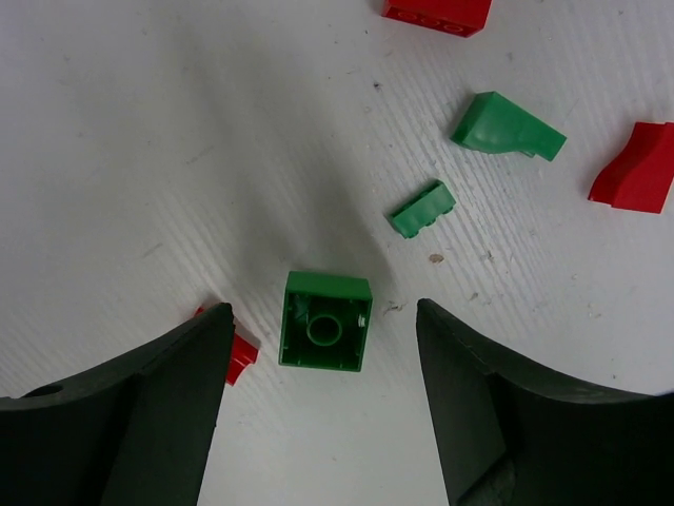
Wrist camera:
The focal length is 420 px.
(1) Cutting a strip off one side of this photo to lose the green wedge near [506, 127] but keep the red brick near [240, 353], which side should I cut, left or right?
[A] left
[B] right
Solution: B
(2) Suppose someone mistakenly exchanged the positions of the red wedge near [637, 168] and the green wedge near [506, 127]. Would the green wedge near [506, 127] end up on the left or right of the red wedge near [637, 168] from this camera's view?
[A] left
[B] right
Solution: B
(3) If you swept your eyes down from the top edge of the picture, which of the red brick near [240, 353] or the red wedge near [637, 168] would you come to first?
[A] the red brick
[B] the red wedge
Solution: B
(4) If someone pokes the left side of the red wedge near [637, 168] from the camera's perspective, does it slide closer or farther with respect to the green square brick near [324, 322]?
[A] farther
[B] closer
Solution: A
